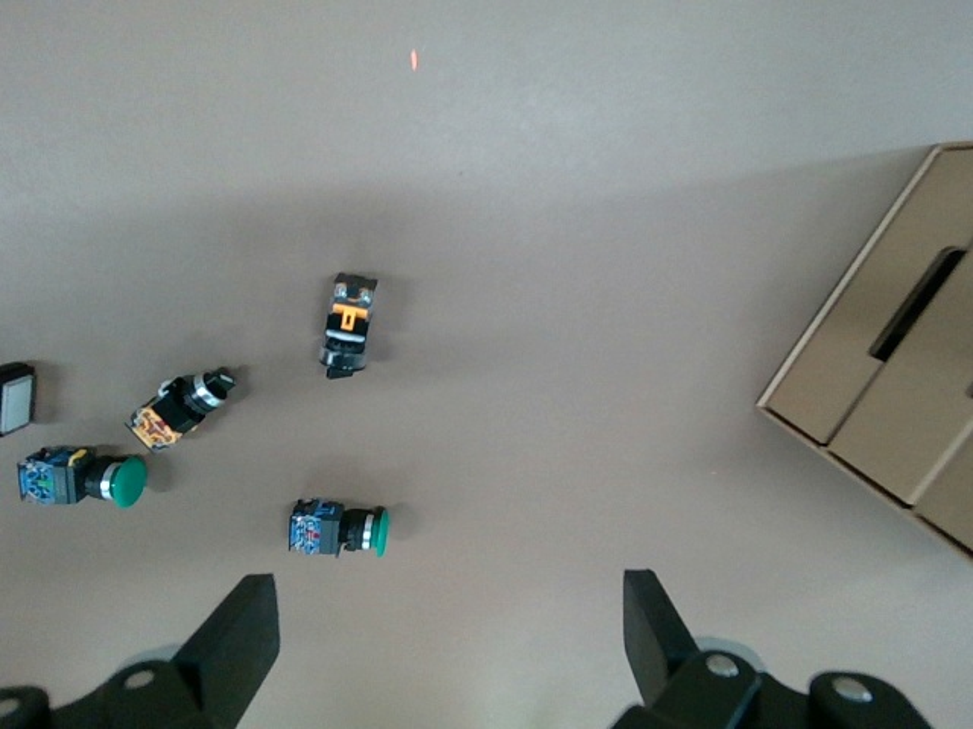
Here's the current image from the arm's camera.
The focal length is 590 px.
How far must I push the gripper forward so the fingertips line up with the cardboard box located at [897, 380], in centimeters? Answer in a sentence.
Measured along the approach axis, the fingertips are short of the cardboard box located at [897, 380] by 22.7 centimeters.
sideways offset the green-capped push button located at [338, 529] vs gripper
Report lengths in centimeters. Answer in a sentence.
I need to move sideways to line up with the green-capped push button located at [338, 529], and the move is 10.9 centimeters to the left.
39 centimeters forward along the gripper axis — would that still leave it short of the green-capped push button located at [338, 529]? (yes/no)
no
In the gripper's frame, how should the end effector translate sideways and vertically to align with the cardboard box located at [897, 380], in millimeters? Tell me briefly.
It's 285 millimeters to the right and 24 millimeters up.
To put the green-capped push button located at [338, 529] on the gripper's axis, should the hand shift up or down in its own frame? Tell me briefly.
Go down.
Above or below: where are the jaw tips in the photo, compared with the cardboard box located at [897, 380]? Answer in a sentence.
In the photo, the jaw tips are below the cardboard box located at [897, 380].
